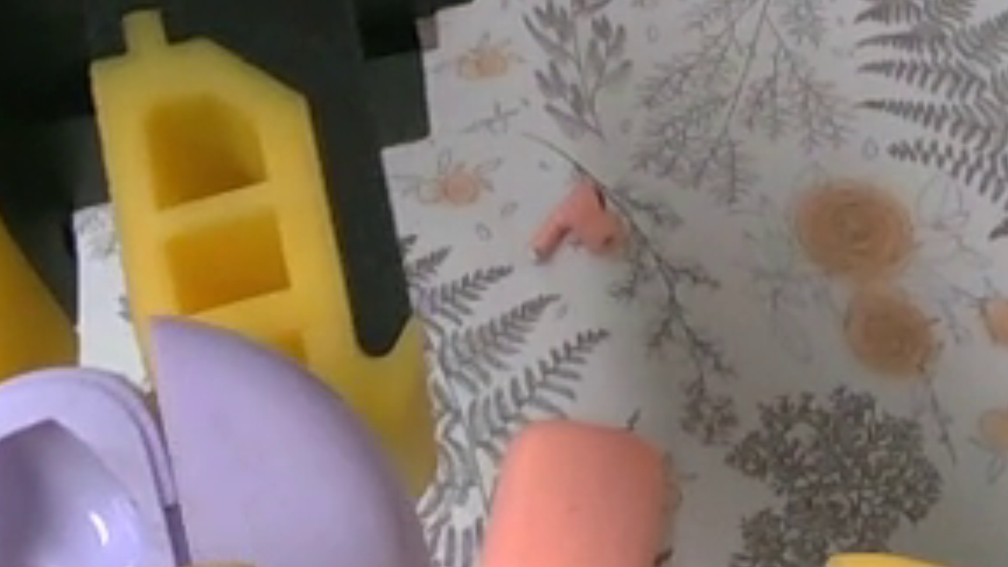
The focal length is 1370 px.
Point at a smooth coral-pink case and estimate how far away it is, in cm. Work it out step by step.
Pixel: (572, 533)
Edge pixels: (491, 514), (665, 553)
Size in the image = sqrt((665 - 491)^2 + (553 - 514)^2) = 178 px
Actual size ≈ 4.7 cm
Distance from the camera = focal length * actual size / size in the image = 1370 * 4.7 / 178 = 36.2 cm
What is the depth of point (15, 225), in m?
0.153
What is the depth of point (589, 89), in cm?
48.9
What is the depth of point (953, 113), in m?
0.486
